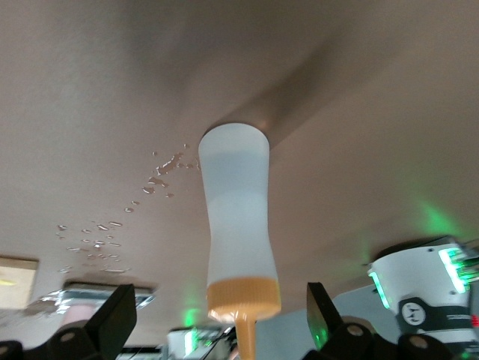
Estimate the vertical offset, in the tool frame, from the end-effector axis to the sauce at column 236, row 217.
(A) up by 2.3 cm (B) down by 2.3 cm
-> A
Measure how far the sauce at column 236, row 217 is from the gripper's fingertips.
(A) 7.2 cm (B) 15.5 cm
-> A
